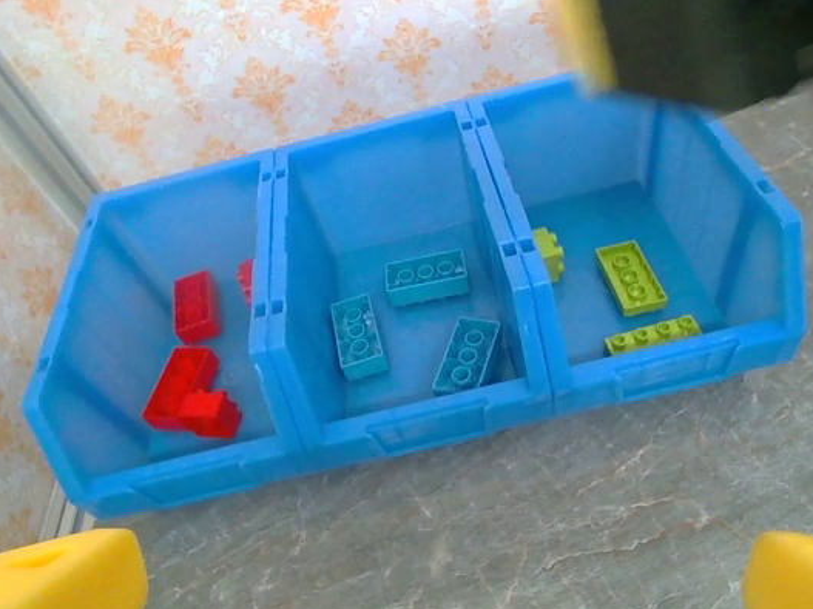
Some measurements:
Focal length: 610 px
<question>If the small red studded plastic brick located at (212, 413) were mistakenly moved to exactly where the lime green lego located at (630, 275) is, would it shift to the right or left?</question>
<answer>Right.</answer>
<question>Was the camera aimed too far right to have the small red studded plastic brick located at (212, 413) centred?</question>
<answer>Yes.</answer>
